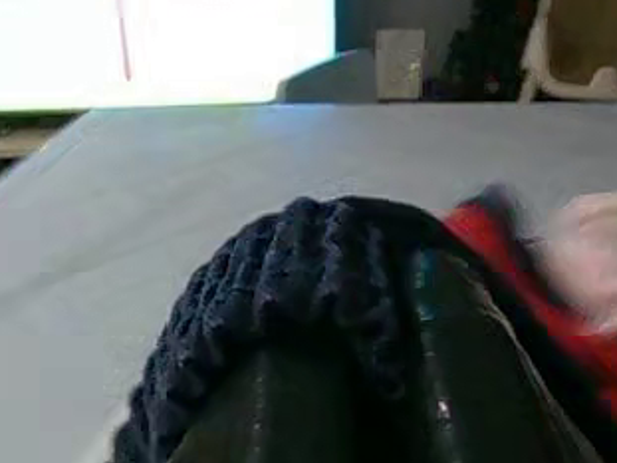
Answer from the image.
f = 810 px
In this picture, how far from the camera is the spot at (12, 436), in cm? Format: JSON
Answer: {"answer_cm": 30.6}
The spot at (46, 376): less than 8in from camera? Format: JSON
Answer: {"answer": false}
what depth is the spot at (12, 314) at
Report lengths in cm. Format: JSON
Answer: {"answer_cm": 40.2}
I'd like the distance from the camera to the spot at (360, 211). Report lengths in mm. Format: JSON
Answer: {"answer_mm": 89}
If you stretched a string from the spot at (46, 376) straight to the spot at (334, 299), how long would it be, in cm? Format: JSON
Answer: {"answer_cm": 30.3}
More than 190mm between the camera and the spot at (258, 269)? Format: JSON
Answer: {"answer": false}
